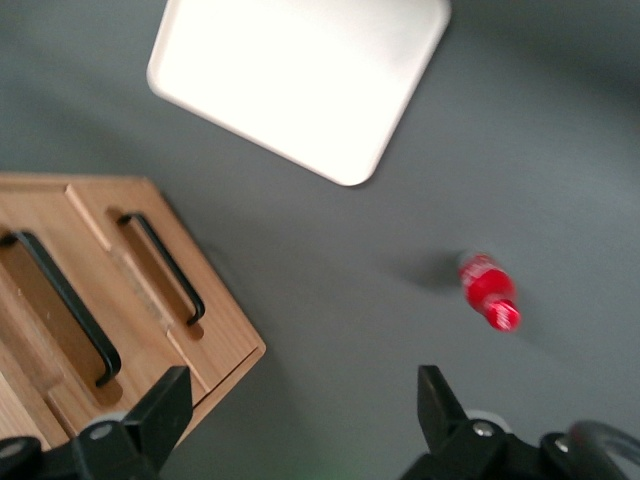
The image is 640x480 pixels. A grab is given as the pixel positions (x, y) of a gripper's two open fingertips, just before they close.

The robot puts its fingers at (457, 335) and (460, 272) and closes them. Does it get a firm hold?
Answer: No

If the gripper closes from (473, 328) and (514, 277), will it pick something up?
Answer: Yes

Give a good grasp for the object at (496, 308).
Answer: [[461, 323], [530, 282]]

